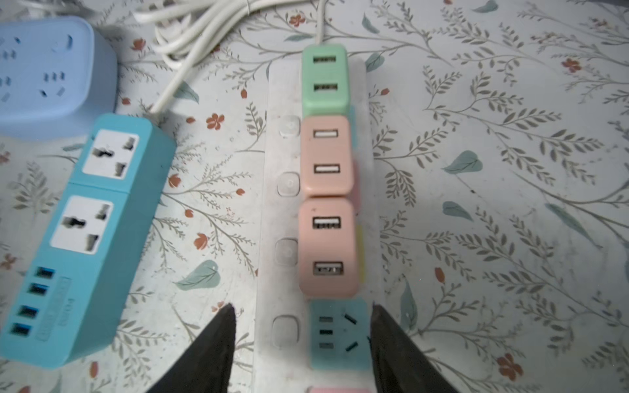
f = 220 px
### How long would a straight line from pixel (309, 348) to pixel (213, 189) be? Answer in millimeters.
131

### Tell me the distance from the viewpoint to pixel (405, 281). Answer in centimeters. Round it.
16

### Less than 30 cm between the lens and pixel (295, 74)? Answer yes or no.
Yes.

